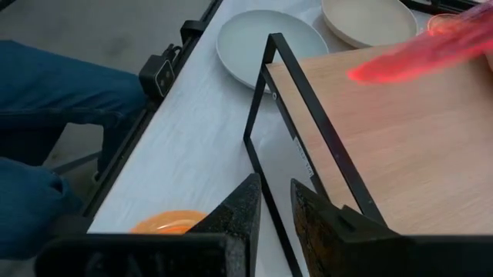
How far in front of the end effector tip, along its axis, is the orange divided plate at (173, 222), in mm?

143 mm.

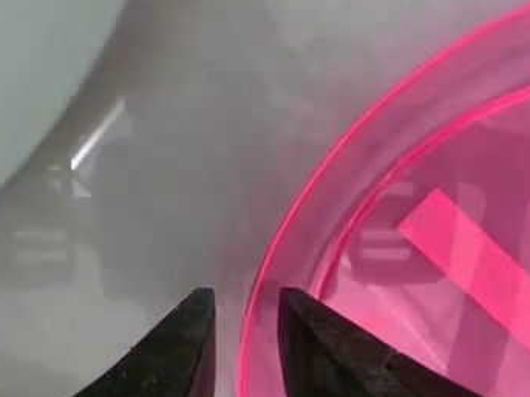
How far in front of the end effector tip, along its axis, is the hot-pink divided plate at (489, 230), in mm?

19 mm.

